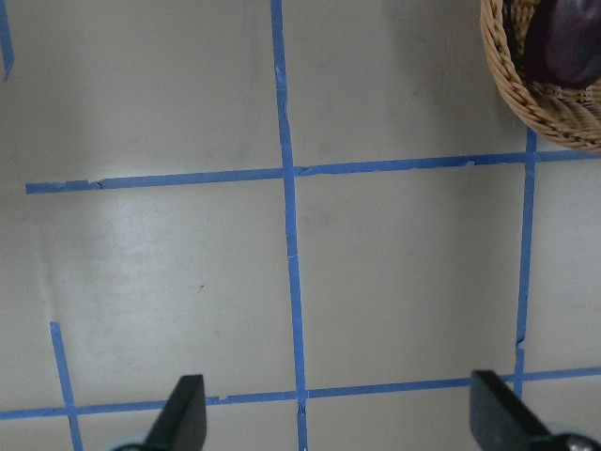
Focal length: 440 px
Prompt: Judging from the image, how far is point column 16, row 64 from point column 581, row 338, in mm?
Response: 621 mm

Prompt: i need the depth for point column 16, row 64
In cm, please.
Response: 38.7 cm

